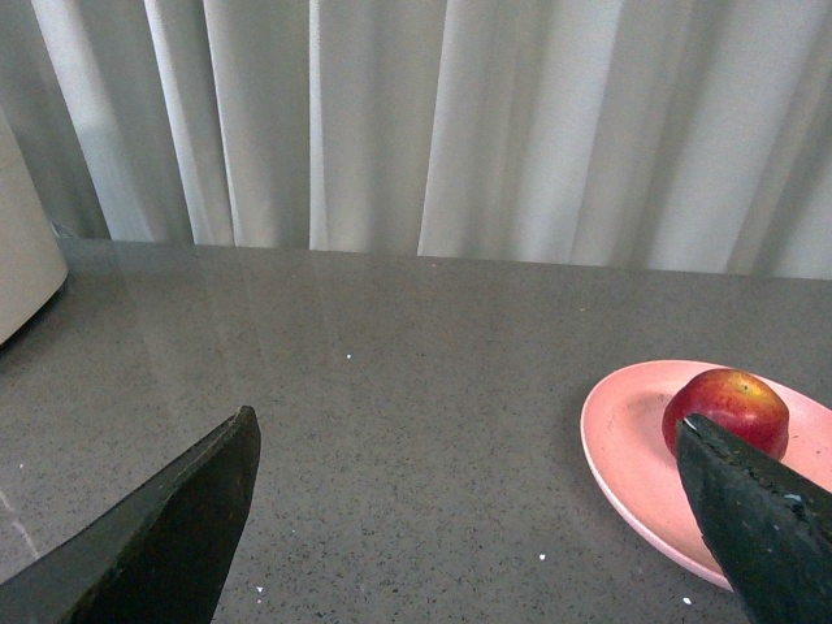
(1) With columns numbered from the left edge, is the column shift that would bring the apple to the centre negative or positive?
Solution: Negative
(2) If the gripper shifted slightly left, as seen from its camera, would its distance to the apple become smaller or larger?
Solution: Larger
